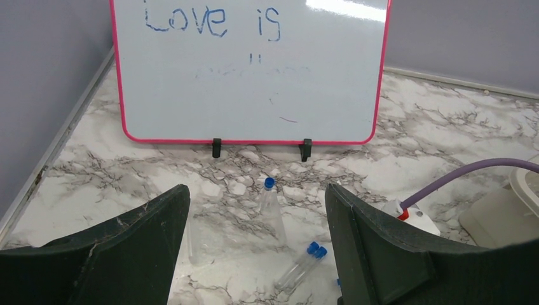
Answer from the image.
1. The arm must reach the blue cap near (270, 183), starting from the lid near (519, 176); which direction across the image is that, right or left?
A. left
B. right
A
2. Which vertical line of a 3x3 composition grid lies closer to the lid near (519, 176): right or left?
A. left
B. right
B
